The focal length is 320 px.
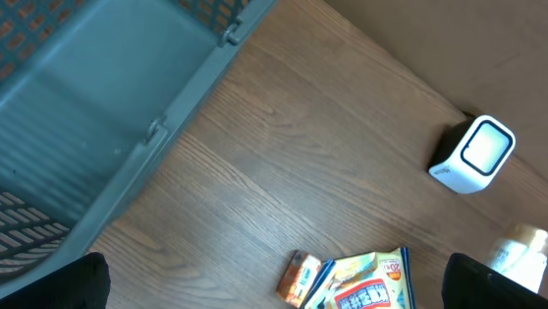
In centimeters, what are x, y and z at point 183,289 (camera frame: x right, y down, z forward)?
(-13.4, 20.0, 46.5)

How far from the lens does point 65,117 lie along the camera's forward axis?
1.475 feet

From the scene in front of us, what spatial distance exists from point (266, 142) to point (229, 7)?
0.215m

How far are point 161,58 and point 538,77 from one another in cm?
61.0

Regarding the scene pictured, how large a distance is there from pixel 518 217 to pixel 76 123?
820 millimetres

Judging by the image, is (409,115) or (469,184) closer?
(469,184)

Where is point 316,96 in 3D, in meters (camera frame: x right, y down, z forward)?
(0.078, -0.105, 0.585)

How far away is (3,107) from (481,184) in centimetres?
75.9

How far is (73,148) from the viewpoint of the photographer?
44.4 centimetres

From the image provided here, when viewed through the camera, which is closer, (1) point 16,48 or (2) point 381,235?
(1) point 16,48

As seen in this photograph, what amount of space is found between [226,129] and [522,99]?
52.6cm

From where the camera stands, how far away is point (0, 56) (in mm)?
402

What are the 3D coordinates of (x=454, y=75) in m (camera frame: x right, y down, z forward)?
(0.344, -0.151, 0.610)

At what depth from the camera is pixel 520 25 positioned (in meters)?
0.476

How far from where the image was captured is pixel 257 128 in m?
0.545

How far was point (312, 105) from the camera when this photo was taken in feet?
1.902

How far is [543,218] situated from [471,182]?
242mm

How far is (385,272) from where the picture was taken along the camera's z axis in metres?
0.508

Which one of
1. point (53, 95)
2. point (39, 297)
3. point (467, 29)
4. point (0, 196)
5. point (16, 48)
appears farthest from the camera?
point (467, 29)

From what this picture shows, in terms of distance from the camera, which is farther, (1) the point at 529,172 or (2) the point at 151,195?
(1) the point at 529,172

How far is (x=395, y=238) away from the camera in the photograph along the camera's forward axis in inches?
22.28

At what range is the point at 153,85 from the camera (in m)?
0.491

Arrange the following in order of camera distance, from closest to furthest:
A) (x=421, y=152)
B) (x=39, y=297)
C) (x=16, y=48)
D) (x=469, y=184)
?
(x=39, y=297) < (x=16, y=48) < (x=469, y=184) < (x=421, y=152)
